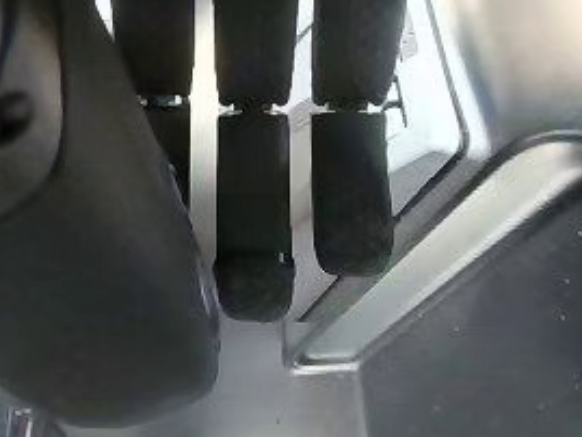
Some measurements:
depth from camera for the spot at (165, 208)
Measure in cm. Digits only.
7.5
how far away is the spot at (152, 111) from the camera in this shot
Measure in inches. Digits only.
4.8
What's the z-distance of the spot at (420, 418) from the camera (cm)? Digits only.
16.4
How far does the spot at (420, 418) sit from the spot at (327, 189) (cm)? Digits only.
6.8
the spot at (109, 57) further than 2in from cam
Yep
